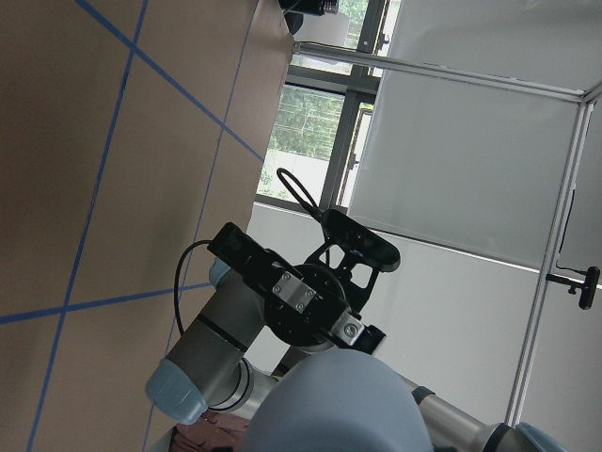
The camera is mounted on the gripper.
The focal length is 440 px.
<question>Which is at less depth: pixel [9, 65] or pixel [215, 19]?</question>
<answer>pixel [9, 65]</answer>
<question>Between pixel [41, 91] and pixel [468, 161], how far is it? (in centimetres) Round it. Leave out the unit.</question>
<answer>243</answer>
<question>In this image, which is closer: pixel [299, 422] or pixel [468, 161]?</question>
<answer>pixel [299, 422]</answer>
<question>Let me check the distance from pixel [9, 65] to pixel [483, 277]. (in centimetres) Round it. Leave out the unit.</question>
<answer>240</answer>
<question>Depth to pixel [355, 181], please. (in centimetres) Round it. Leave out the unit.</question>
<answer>265</answer>
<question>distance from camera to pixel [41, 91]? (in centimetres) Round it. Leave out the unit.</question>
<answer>51</answer>
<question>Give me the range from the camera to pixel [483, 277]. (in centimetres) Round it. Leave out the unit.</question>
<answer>241</answer>
